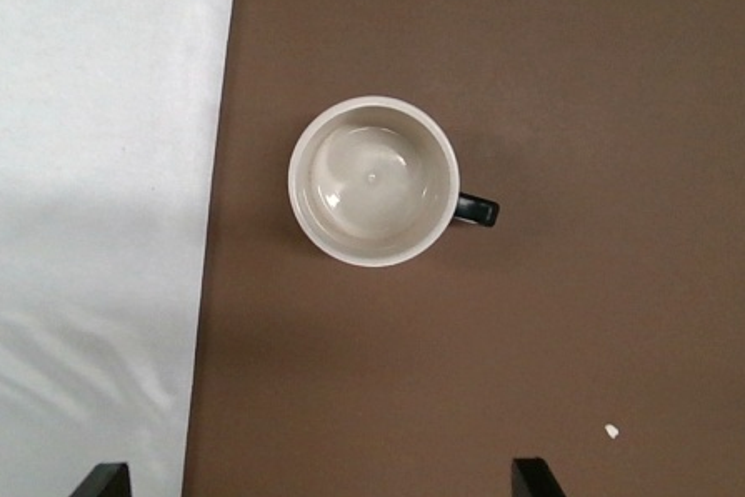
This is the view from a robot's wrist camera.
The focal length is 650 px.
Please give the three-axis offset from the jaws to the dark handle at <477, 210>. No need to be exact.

Right by 0.08 metres, up by 0.05 metres and forward by 0.22 metres.

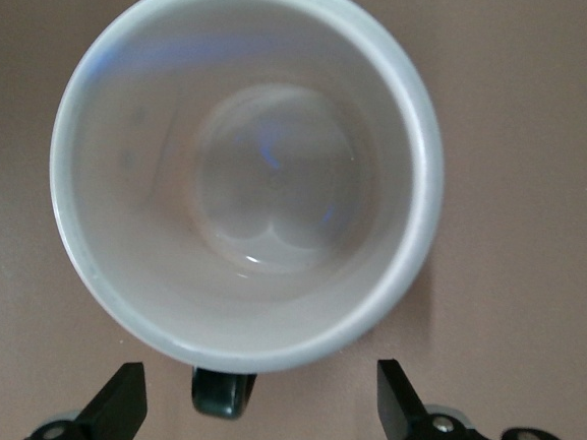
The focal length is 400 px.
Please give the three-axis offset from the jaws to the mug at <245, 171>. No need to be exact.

Left by 0.01 metres, up by 0.08 metres and forward by 0.02 metres.

